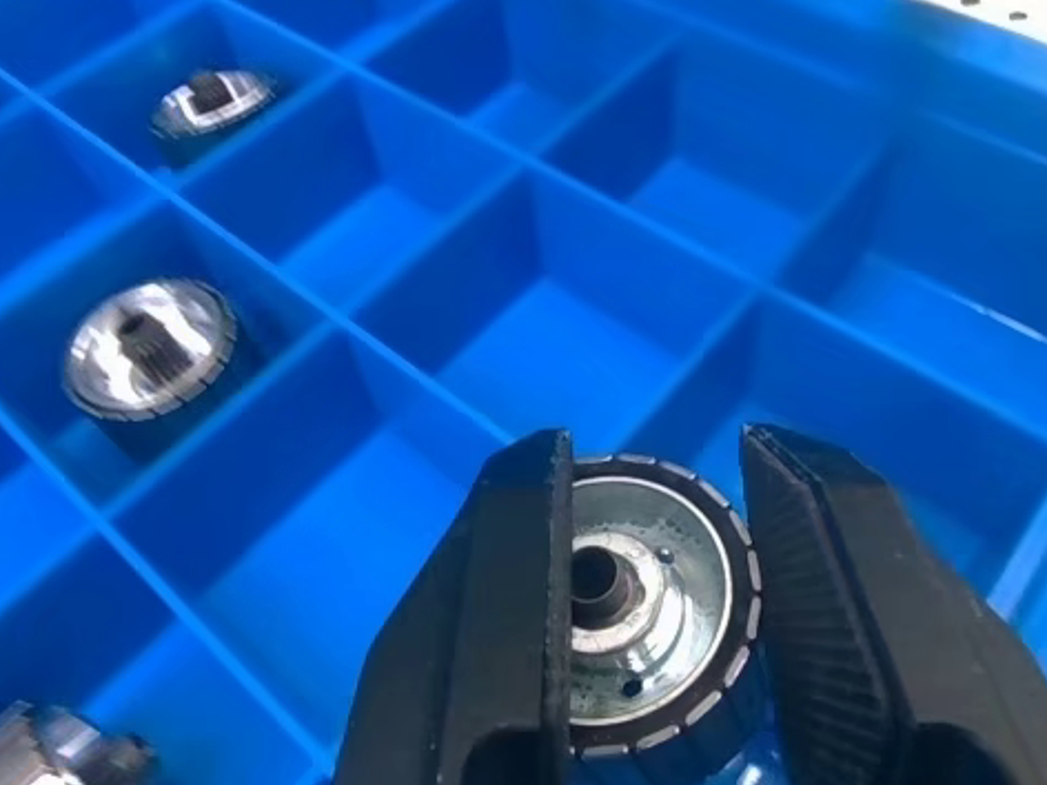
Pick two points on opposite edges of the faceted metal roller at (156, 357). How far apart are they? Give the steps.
True size ≈ 3.4 cm
Opposite edges: (90, 413), (224, 301)
Size in the image = √((224 - 90)² + (413 - 301)²) = 175 px
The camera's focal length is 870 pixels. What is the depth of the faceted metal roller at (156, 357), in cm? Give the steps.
Distance = focal length · true size / size in the image = 870 · 3.4 / 175 = 16.9 cm
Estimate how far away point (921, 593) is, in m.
0.07
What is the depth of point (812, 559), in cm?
7.5
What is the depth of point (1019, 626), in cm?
10.9
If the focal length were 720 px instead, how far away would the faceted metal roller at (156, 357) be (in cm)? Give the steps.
Distance = focal length · true size / size in the image = 720 · 3.4 / 175 = 14.0 cm
